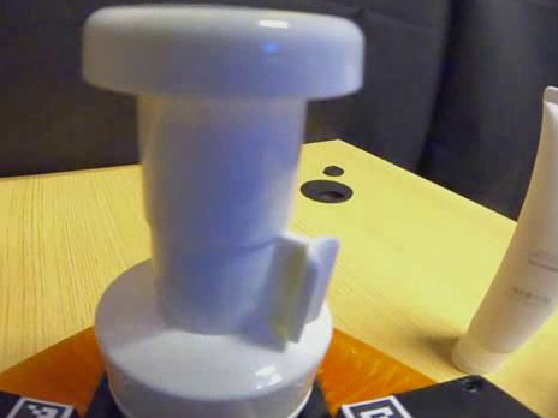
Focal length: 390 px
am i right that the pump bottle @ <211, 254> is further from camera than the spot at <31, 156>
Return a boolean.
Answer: False
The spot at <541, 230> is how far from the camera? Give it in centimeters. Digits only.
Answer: 14.8
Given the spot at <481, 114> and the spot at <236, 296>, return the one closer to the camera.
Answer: spot at <236, 296>
